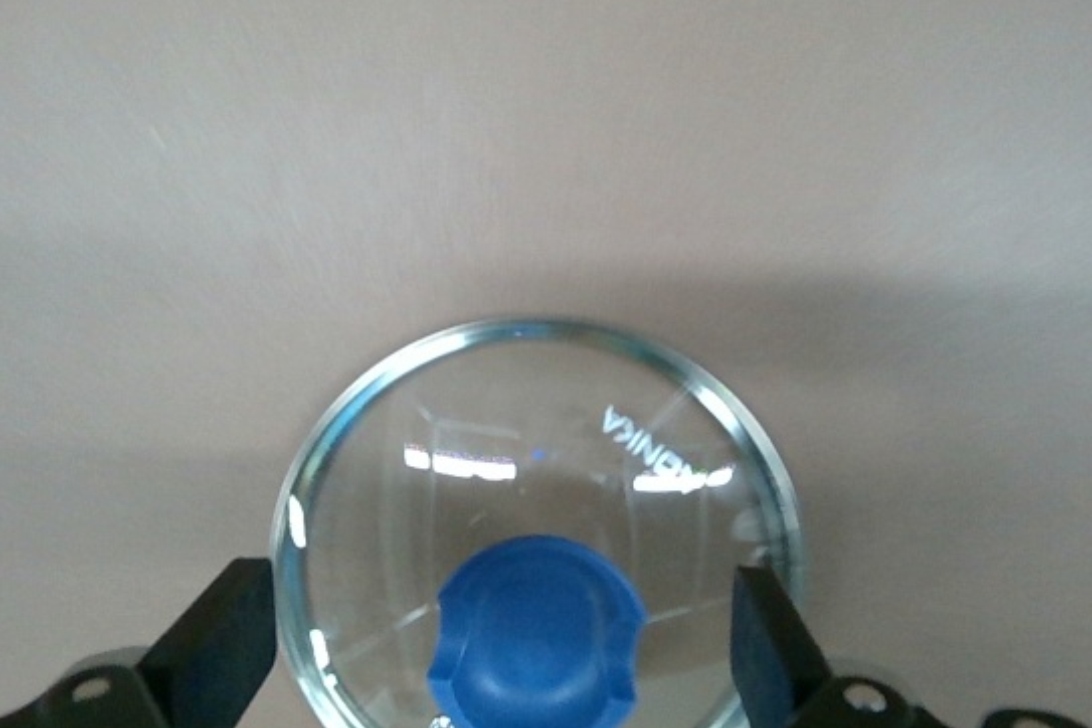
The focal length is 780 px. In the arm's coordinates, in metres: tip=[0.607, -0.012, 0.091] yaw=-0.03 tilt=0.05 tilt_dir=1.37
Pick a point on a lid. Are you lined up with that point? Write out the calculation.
Lid: at (517, 519)
Where the gripper would land: (510, 566)
Error right in the picture ~ -0.001 m
Error up in the picture ~ -0.008 m (as if seen from straight overhead; perspective puts the point's pixel above the landing spot)
Picture right, in the arm's axes = (cos(yaw), sin(yaw)) = (cos(-0.03), sin(-0.03)) = (1.000, -0.030)
Picture up, in the arm's axes = (-sin(yaw), cos(yaw)) = (0.030, 1.000)
Move = error right * picture right + error up * picture up = -0.001 * (1.000, -0.030) + (-0.008) * (0.030, 1.000) = (-0.001, -0.008) m
Goal = tip + move = (0.607, -0.012) + (-0.001, -0.008) = (0.606, -0.020) m
Distance to move = sqrt((-0.001)**2 + (-0.008)**2) = 0.008 m
Lined up (within 0.02 m)? 0.008 < 0.02, so yes
